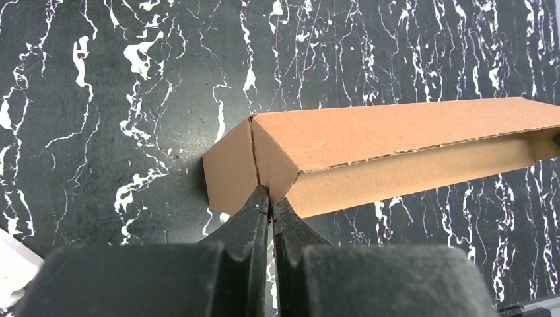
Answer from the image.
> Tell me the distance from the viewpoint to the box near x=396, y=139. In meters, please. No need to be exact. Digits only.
0.16
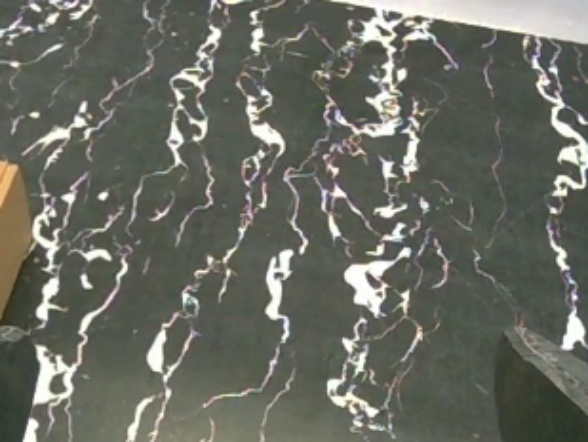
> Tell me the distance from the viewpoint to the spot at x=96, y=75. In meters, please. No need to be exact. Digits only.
0.60
